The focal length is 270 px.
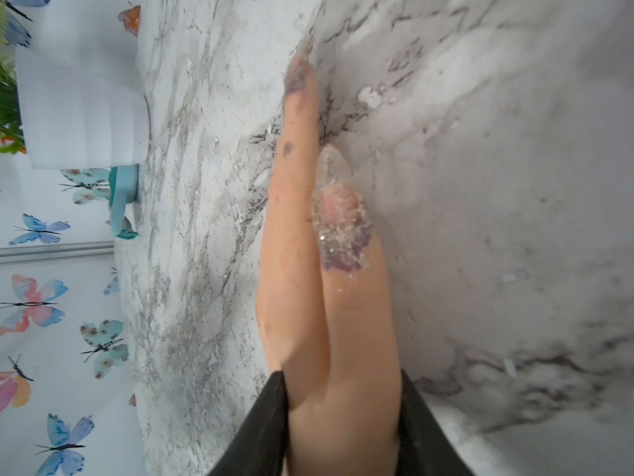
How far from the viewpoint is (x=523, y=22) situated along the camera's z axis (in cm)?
6.8

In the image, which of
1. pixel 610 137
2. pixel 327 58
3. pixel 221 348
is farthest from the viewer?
pixel 221 348

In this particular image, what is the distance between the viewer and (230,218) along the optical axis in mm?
212

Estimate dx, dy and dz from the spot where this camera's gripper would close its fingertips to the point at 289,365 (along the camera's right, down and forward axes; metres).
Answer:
(-0.014, -0.014, -0.013)

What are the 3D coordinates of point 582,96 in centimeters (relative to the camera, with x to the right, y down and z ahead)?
(6.4, -3.2, 6.0)

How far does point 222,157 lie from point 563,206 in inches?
8.16

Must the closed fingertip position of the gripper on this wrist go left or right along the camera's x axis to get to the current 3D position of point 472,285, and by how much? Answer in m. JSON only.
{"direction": "right", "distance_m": 0.044}

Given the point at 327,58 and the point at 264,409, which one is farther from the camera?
the point at 327,58

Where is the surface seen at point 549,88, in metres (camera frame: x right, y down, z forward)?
(0.060, -0.036, 0.065)

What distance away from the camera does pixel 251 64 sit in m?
0.17

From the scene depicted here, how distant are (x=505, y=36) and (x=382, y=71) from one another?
4.1 cm

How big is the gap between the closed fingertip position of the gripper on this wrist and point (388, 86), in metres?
0.11

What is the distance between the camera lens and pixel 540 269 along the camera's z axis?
0.07 metres

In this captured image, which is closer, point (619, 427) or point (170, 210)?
point (619, 427)

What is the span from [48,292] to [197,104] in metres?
0.83

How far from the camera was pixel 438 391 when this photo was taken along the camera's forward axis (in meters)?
0.09

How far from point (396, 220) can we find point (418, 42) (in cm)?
5.8

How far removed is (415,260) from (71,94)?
1.315 ft

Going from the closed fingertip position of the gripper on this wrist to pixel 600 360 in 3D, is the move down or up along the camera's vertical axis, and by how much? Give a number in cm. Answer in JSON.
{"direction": "up", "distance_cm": 2.2}

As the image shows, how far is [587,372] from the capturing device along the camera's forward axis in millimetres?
63

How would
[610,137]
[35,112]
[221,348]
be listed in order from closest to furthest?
[610,137], [221,348], [35,112]

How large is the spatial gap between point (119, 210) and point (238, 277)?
1.141 feet

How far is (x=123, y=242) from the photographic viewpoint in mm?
671

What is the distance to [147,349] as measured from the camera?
52.5 centimetres

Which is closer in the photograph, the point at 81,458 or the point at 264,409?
the point at 264,409

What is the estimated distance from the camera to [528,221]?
70 mm

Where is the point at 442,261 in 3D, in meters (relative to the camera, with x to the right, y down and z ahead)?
(0.043, 0.007, 0.089)
